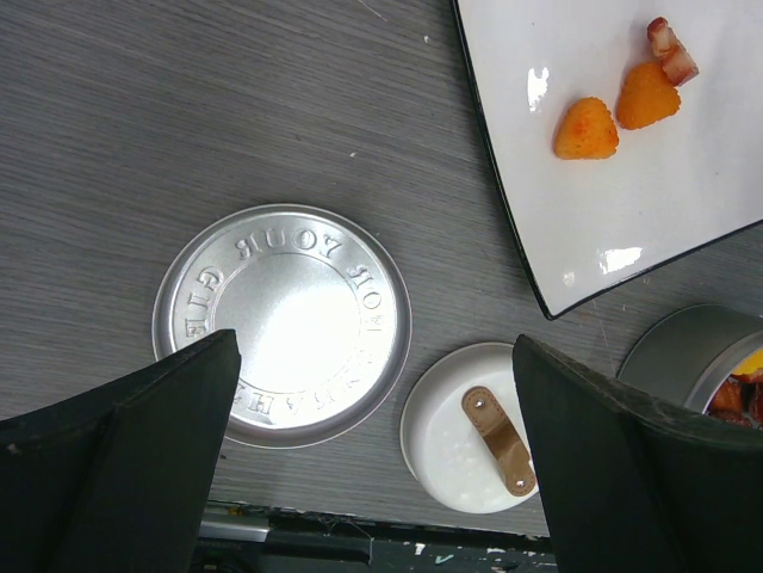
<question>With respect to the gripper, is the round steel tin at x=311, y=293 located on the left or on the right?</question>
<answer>For the round steel tin at x=311, y=293, it's left.</answer>
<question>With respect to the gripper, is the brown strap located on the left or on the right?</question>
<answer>For the brown strap, it's right.</answer>
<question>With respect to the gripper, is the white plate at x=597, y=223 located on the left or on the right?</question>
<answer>For the white plate at x=597, y=223, it's right.</answer>
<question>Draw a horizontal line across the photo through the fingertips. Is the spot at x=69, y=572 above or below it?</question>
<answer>In the photo, the spot at x=69, y=572 is below the fingertips.</answer>
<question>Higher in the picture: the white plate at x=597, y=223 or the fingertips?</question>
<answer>In the picture, the white plate at x=597, y=223 appears higher than the fingertips.</answer>
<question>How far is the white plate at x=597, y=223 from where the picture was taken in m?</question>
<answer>Close to 0.278 meters.</answer>
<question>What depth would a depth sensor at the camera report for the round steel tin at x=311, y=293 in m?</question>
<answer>Looks like 0.264 meters.</answer>
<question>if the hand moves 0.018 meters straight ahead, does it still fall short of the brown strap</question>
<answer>Yes</answer>
